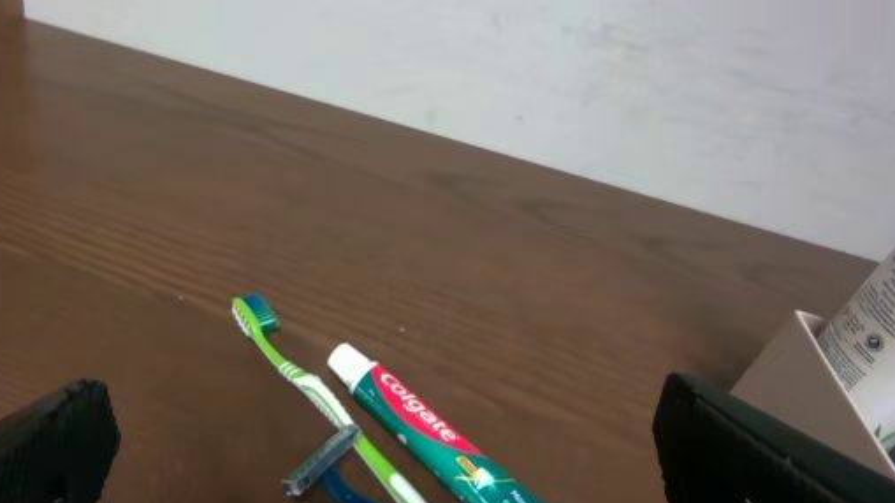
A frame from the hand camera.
A hand sweeping in sideways from the left side of the frame would come level with which one first, the toothpaste tube at (428, 437) or the green toothbrush at (255, 317)?
[1] the toothpaste tube [2] the green toothbrush
[2] the green toothbrush
Would pulling the green toothbrush at (255, 317) toward the toothpaste tube at (428, 437) mean dragging it to the right in the image?
[1] yes [2] no
[1] yes
